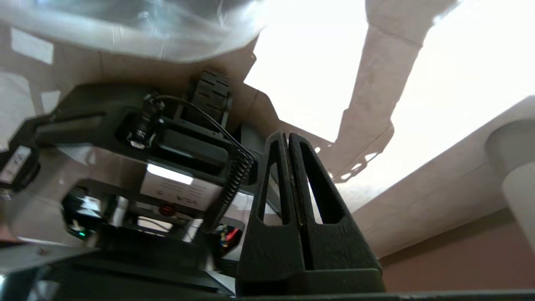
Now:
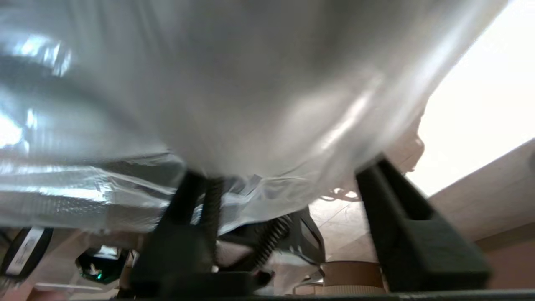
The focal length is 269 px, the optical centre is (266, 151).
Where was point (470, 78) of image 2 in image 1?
[427, 58]
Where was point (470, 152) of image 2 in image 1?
[433, 135]
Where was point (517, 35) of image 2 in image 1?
[463, 19]
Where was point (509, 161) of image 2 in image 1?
[467, 146]
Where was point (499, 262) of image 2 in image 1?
[463, 251]
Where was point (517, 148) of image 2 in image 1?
[473, 132]
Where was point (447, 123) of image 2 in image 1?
[410, 103]
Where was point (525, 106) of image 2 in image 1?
[476, 90]
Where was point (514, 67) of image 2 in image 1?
[463, 50]
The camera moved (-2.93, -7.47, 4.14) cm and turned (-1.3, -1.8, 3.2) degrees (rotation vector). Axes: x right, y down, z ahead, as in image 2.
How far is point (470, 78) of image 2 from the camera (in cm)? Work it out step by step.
Match in image 1: (427, 58)
Lens distortion: small
With the camera's turn undone = (427, 58) rotated by (1.3, 1.8, -3.2) degrees = (434, 40)
Parallax in y = 40 - 78 = -38 px
Pixels from centre = 40 - 151 = -111 px
Depth = (focal length * move down - pixels from centre * move ahead) / parallax = (269 * (-7.47) - (-111) * 4.14) / (-38) = (-2009.43 - (-459.54)) / (-38) = -1549.89 / (-38) = 40.8 cm
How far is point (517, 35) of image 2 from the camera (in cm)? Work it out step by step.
Match in image 1: (463, 19)
Lens distortion: too large to triangulate
Estimated depth ≈ 34.6 cm
